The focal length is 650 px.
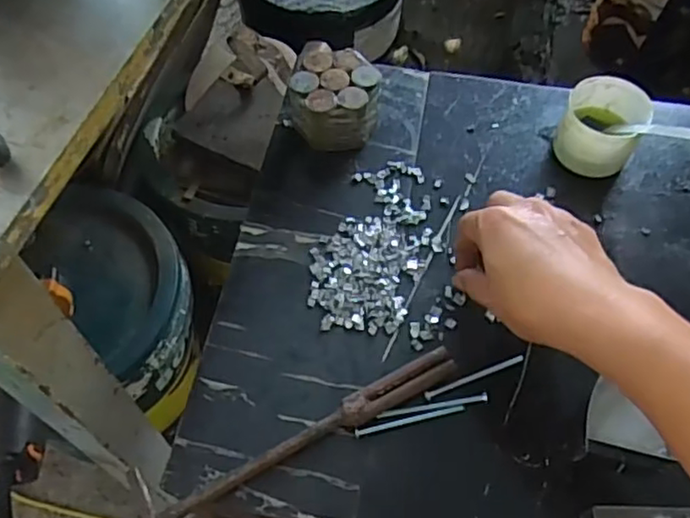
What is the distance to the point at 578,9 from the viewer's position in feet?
4.417

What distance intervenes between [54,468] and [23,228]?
0.824 meters

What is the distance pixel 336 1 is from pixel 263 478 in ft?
2.979

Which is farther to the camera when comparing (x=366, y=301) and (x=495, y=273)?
(x=366, y=301)

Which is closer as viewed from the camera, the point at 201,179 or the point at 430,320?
the point at 430,320

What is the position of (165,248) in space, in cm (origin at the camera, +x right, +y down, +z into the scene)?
(-22.1, -1.3, 80.1)

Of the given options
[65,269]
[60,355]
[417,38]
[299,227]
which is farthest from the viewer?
[417,38]

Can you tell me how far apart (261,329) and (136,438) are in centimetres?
24.5

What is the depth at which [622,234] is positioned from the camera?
1.713 ft

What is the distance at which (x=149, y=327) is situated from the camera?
74.9 cm

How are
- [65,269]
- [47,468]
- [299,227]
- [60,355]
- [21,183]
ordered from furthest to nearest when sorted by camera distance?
[47,468], [65,269], [299,227], [60,355], [21,183]

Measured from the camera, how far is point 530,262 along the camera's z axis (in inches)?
15.25

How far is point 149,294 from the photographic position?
0.777 metres

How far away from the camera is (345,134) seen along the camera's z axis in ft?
1.786

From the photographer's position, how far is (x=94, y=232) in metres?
0.837

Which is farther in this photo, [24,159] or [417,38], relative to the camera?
[417,38]

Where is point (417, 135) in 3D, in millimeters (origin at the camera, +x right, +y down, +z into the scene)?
(64, -109, 572)

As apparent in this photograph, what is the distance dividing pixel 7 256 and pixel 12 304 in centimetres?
9.1

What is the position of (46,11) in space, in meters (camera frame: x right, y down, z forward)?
(-0.182, -0.151, 0.397)

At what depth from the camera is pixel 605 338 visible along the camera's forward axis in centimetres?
35.3

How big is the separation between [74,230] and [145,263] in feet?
0.384

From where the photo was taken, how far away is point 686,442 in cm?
32.4

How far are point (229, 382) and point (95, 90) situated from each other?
209mm
